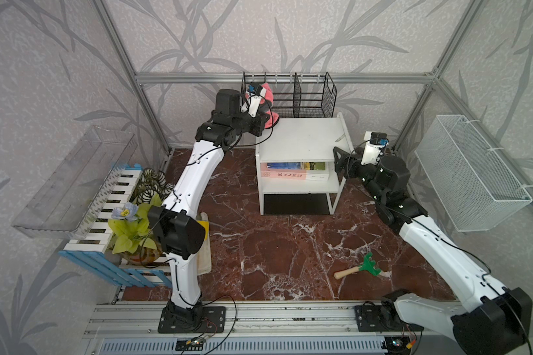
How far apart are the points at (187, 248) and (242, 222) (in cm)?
46.5
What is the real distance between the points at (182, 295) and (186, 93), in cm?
77.8
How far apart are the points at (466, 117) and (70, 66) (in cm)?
122.7
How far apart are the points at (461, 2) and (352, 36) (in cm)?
34.4
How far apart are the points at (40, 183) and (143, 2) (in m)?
0.62
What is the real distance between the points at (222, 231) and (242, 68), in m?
0.65
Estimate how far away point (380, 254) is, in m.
0.89
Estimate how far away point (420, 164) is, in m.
0.90
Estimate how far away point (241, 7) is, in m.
0.80
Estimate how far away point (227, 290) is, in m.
0.81
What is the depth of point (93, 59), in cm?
77.8
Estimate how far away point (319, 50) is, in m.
0.91
